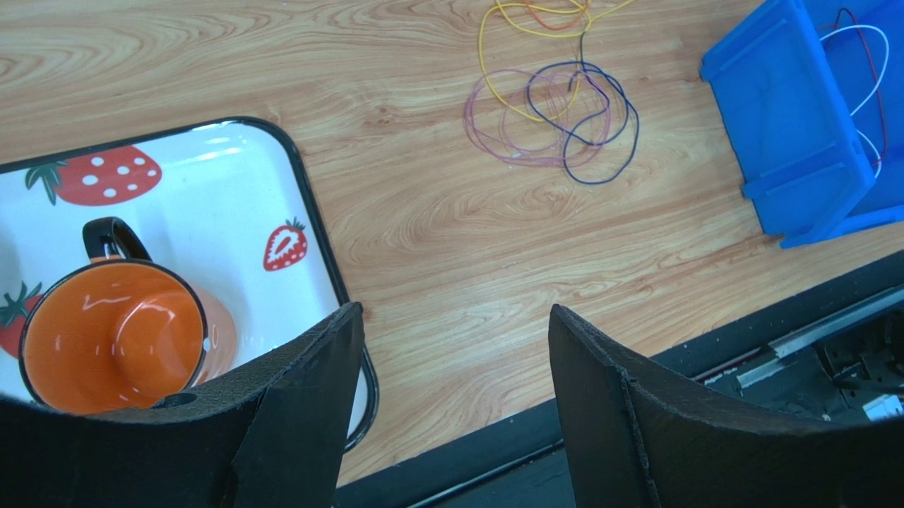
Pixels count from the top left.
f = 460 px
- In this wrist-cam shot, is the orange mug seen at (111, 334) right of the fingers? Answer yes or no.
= No.
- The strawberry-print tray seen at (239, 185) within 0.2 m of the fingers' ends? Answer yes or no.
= No.
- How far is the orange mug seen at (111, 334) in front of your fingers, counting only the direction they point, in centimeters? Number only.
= 7.1
